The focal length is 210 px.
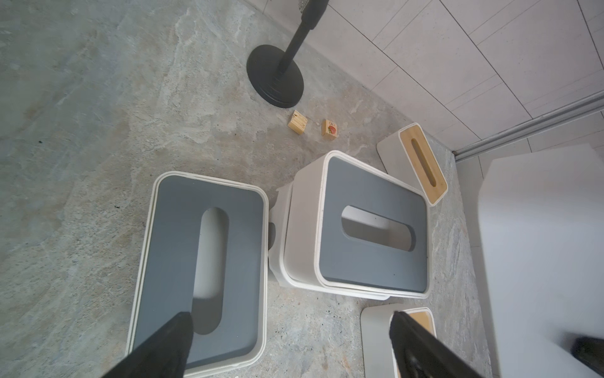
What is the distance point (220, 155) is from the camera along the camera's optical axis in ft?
1.004

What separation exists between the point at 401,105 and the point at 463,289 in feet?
1.654

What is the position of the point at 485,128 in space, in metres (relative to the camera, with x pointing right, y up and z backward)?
(0.605, 0.208, -0.663)

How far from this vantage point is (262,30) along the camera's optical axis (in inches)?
16.09

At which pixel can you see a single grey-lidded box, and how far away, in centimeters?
[176,249], 20.6 centimeters

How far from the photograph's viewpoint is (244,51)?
0.374 meters

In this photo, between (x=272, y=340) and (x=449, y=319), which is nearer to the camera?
(x=272, y=340)

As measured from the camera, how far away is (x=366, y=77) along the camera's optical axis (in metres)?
0.552

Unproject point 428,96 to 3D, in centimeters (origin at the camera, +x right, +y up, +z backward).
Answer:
(37.6, 26.5, -58.5)

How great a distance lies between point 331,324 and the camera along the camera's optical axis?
1.089ft

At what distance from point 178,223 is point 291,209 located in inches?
4.54

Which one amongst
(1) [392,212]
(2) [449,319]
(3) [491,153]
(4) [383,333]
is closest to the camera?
(1) [392,212]

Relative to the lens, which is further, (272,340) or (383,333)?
(383,333)

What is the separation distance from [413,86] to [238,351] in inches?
26.20

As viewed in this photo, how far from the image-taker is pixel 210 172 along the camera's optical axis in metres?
0.294

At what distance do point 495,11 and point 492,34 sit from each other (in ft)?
0.144

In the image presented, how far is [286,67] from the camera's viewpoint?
374 millimetres

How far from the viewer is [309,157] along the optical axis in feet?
1.285
